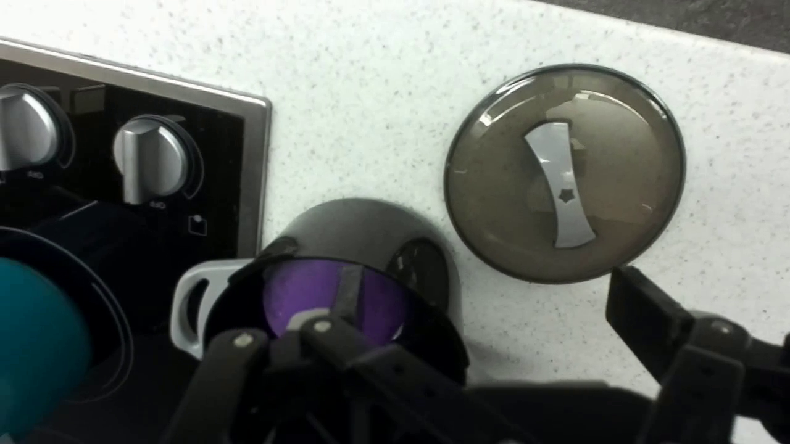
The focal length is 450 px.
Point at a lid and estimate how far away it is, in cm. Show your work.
Pixel: (566, 167)
Edge pixels: (445, 174), (684, 174)
Span in pixels = 684 − 445 = 239 px
Real span ≈ 11.1 cm
Depth = focal length × real span / span in pixels = 450 × 11.1 / 239 = 20.9 cm
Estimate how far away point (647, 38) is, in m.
0.20
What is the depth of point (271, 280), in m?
0.22
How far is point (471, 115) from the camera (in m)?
0.22
